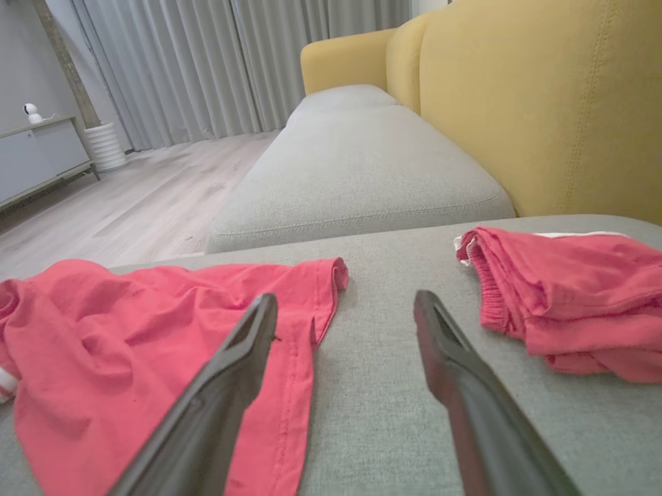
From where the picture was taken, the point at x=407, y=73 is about 61 in away.
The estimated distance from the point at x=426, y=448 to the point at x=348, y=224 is 17 in.
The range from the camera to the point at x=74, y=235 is 68 in.
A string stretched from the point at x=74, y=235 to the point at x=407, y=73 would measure 70 in.
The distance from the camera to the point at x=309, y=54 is 100 in.
